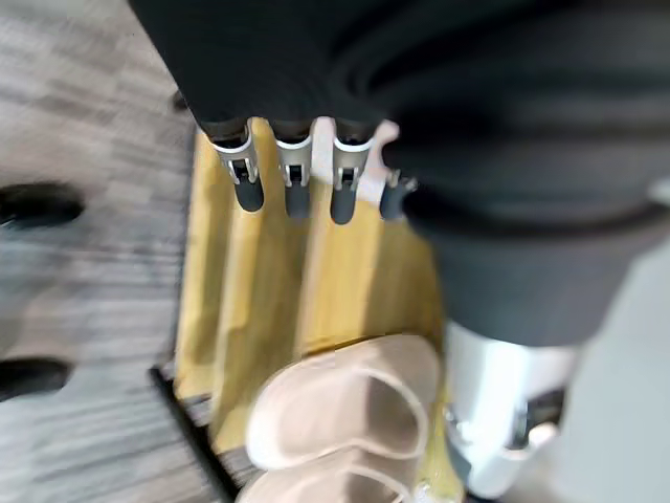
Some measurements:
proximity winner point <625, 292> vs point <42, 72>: point <625, 292>
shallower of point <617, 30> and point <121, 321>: point <617, 30>
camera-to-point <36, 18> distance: 46.6cm
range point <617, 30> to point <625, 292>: 40.4cm
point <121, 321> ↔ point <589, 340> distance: 70.8cm
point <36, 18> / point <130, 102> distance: 15.5cm
